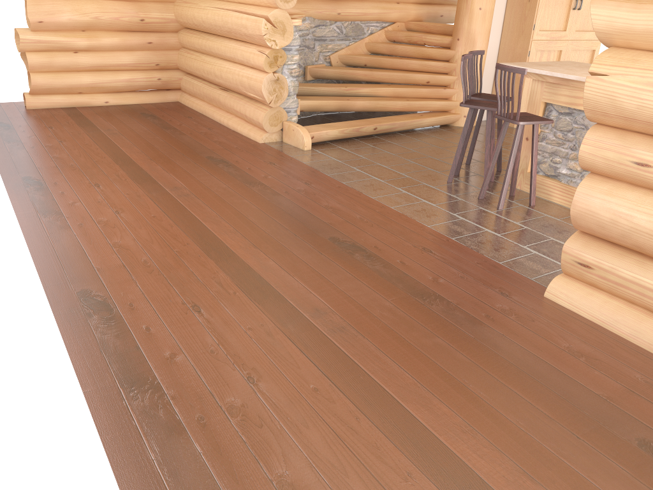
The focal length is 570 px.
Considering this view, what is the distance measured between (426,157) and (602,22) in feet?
12.3

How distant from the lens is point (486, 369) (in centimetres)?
312

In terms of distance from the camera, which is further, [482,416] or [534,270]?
[534,270]

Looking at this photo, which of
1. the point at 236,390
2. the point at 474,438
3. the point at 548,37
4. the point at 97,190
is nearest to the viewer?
the point at 474,438

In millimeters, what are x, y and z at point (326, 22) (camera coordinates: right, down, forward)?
(5, -3403, 8635)

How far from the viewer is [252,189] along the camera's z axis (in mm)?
5678

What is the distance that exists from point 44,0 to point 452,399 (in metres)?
8.21

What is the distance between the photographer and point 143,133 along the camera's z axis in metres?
7.50

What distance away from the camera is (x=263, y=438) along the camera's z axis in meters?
2.56

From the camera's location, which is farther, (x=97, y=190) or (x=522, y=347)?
(x=97, y=190)

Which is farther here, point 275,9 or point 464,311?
point 275,9

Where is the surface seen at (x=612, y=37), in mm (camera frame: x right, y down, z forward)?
(1719, -1248, 3399)

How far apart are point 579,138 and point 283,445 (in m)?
4.38

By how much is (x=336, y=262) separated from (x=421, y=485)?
82.8 inches

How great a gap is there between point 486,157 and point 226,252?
10.2 feet

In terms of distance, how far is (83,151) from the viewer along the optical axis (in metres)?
6.60

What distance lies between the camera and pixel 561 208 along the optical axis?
5.59 m

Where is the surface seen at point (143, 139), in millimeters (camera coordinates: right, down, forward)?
(-2346, -1351, 7237)

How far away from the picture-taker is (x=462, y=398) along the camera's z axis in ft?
9.45

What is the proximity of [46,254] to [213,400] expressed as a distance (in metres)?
2.14

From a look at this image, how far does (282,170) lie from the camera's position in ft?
20.7

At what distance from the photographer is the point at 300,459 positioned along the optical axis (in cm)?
245

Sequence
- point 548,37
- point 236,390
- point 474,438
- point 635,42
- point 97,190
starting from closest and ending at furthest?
point 474,438, point 236,390, point 635,42, point 97,190, point 548,37
